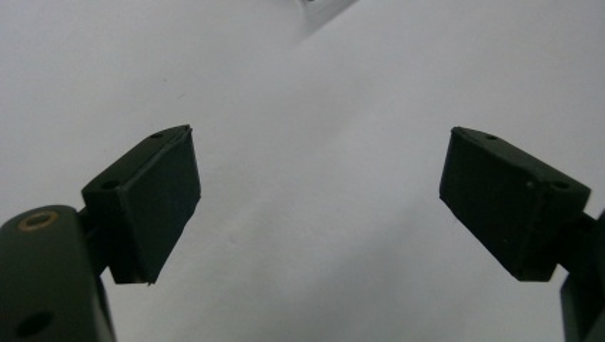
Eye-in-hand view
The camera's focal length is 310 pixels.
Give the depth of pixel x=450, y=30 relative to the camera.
20.6 centimetres.
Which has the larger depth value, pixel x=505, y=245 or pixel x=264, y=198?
Pixel x=264, y=198 lies farther out.
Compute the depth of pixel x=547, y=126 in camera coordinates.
The depth is 19.9 centimetres.
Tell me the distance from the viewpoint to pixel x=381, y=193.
18.9 centimetres or so.
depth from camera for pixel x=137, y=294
I'd say 17.5 centimetres.
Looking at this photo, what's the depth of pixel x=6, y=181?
18.1 centimetres or so.
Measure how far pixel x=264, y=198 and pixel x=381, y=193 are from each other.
Approximately 7.1 centimetres.
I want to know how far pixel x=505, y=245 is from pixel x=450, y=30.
It's about 17.7 centimetres.
